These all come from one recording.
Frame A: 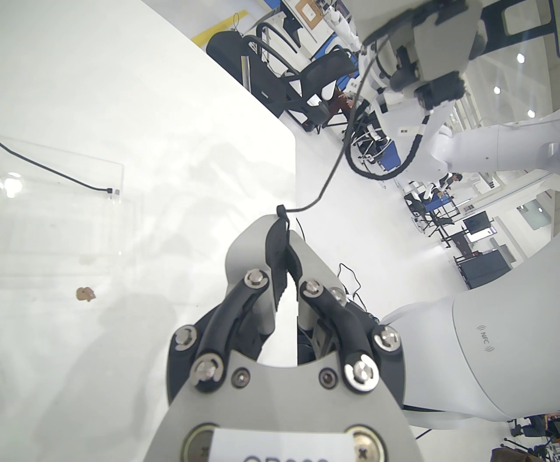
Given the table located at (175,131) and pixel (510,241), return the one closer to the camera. The table located at (175,131)
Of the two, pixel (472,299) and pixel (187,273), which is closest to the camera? Pixel (187,273)
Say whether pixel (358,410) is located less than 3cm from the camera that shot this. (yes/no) No
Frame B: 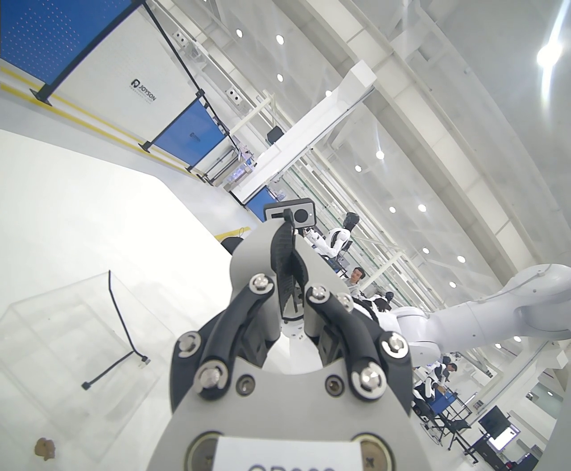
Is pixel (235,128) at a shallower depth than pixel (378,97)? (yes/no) No
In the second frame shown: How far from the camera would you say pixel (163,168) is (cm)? 318.2cm
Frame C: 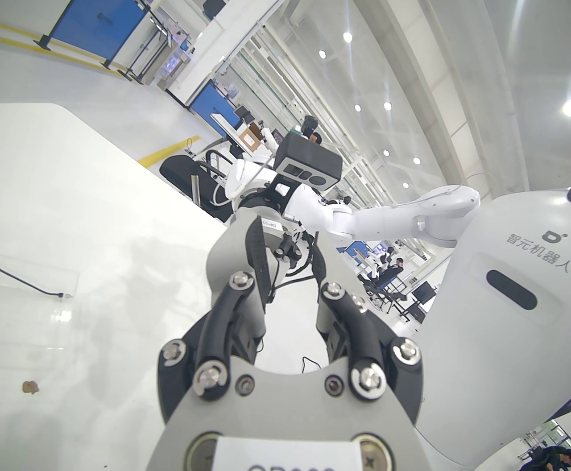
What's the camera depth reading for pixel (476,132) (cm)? 398.0cm
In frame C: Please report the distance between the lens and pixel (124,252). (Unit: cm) 34.8cm
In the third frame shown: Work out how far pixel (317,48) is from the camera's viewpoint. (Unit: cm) 448.1cm
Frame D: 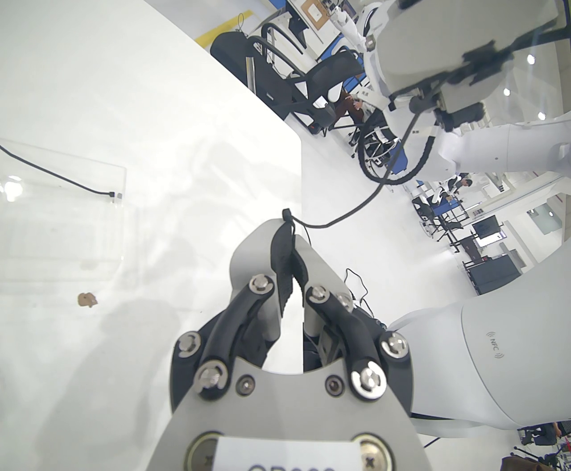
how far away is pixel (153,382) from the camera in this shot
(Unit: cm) 16.4cm
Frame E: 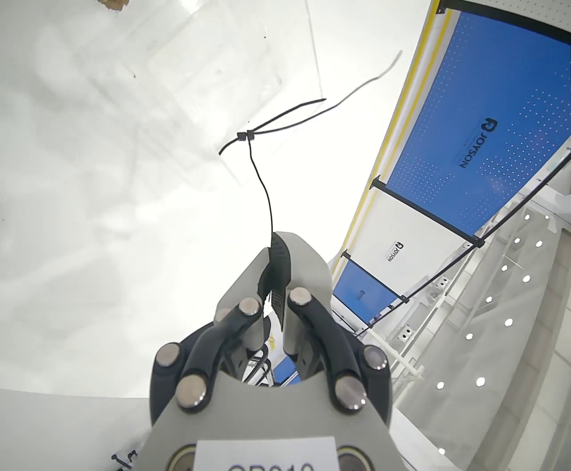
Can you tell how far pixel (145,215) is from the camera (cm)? 18.0cm
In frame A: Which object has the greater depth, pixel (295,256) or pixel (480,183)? Pixel (480,183)
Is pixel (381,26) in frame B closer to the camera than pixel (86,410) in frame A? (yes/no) No
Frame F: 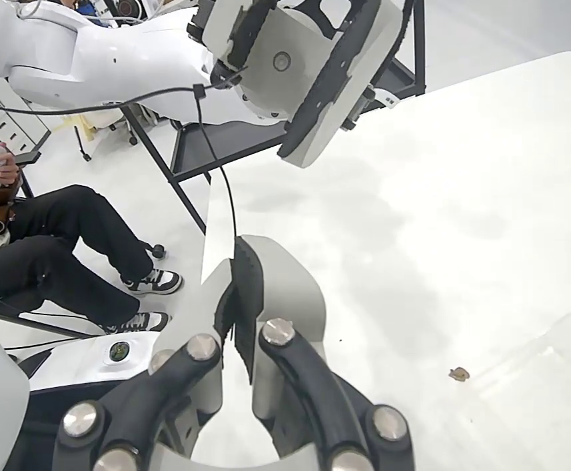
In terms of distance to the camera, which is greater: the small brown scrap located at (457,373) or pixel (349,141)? Pixel (349,141)
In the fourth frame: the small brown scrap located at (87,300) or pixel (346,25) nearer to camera The small brown scrap located at (87,300)
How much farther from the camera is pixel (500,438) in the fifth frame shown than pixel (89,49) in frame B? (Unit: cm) 107.3cm
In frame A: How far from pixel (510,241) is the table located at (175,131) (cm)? 716.0cm
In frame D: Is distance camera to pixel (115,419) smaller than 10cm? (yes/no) No
